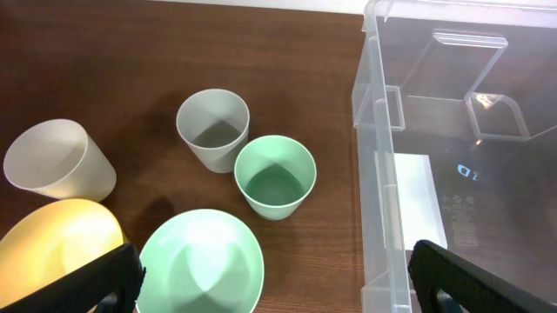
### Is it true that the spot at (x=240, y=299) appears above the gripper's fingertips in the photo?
no

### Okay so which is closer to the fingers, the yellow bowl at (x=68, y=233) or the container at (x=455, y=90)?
the yellow bowl

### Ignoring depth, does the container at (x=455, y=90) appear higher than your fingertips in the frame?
yes

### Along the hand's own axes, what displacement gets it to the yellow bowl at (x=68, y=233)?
23.5 cm left, 14.2 cm down, 17.2 cm forward

